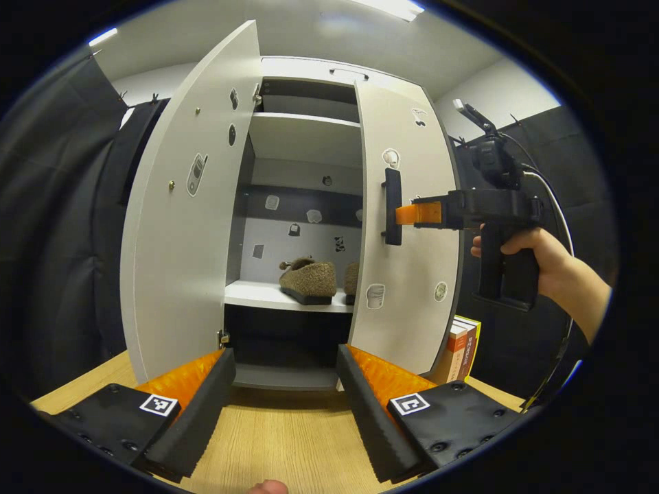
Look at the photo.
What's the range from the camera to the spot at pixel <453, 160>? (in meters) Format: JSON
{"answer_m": 0.446}
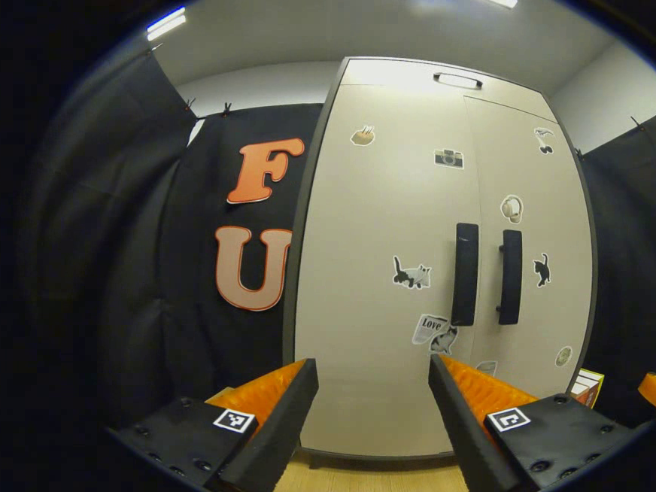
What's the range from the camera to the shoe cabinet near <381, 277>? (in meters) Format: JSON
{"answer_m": 0.295}
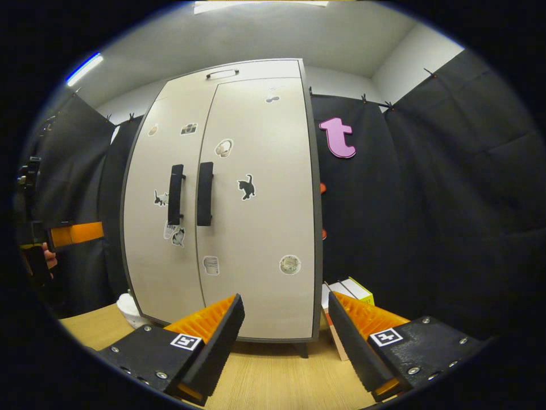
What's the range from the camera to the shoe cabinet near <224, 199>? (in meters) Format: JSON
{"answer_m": 0.383}
